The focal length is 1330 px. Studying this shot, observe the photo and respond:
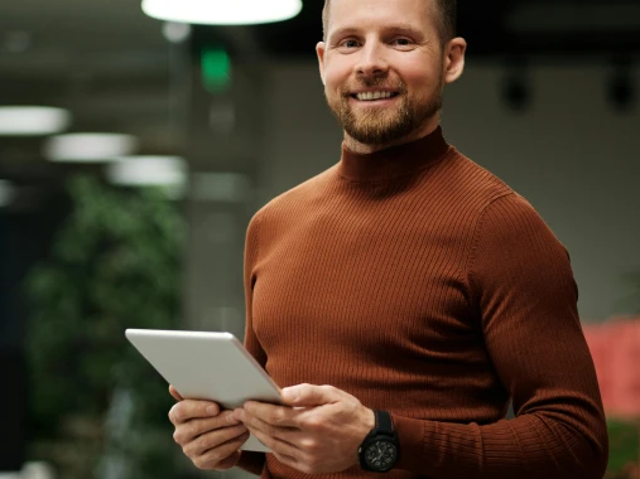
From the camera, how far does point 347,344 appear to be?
1.66m

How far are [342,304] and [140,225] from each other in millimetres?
6183

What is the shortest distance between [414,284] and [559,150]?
8.65 m

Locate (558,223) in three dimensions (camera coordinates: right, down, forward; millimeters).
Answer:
(1788, -118, 10069)

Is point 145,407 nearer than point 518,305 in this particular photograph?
No

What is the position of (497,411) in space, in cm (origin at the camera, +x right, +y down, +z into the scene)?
(22, 22, 168)

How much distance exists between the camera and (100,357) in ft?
25.5

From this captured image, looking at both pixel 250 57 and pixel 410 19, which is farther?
pixel 250 57

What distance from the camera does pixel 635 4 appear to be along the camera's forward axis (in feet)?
32.2

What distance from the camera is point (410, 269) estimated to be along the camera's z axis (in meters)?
1.65

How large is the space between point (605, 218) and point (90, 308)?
13.6 feet

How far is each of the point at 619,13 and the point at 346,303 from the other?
28.5ft

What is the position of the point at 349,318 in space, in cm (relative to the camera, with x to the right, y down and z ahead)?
(4, 10, 167)

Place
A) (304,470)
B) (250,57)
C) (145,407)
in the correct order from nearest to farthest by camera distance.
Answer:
(304,470) < (145,407) < (250,57)

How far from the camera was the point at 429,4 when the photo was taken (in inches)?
67.3

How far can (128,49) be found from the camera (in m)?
8.39

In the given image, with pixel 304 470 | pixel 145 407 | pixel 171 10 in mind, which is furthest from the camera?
pixel 145 407

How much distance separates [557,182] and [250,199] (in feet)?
8.89

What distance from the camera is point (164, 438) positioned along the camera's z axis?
7349 mm

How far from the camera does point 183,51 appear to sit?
7964mm

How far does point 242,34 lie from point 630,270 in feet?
11.1

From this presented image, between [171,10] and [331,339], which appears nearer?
[331,339]

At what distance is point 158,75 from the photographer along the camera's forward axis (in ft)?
27.6
